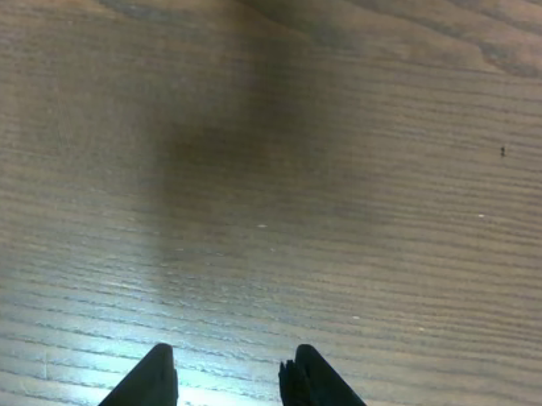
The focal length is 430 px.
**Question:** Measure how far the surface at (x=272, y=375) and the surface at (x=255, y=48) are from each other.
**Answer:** It comes to 14.4 centimeters.

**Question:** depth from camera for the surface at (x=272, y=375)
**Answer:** 18.6 centimeters from the camera.

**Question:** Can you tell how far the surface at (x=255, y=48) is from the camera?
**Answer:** 19.1 centimeters, roughly.

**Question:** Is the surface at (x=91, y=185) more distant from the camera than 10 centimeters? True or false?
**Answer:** true

